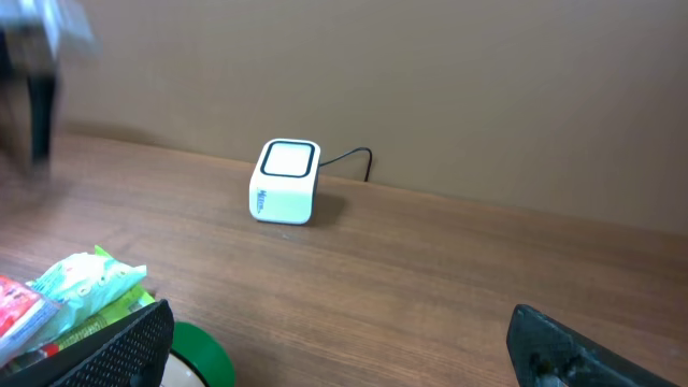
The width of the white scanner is 9.2 cm.
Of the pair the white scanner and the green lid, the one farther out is the white scanner.
